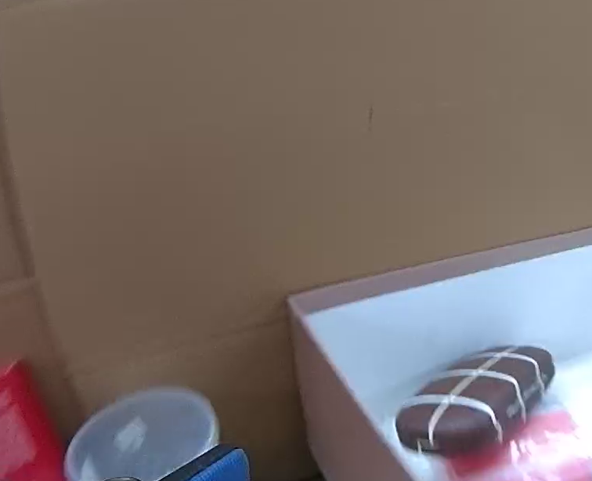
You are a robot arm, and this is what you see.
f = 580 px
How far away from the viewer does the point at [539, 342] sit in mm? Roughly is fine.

424 millimeters.

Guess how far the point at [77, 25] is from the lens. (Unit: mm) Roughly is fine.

282 millimeters.

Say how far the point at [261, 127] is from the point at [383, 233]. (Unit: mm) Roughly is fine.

105 millimeters.

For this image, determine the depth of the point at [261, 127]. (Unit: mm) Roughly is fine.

327 millimeters.

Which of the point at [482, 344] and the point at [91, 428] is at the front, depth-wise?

The point at [91, 428].

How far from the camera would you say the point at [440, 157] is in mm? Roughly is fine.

364 millimeters.

